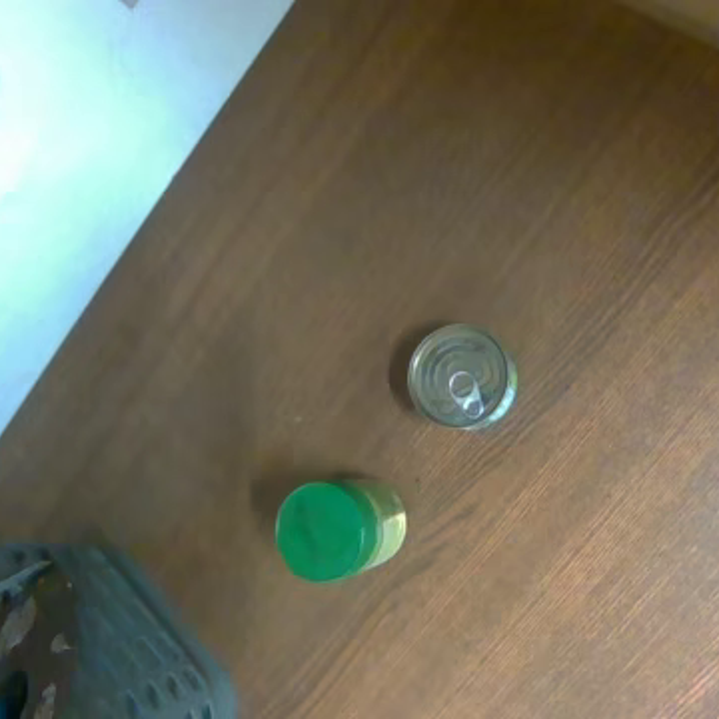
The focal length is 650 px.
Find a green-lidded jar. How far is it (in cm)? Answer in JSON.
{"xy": [338, 526], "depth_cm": 42.3}
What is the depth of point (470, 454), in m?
0.487
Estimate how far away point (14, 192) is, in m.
0.515
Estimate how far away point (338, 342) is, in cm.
53.7
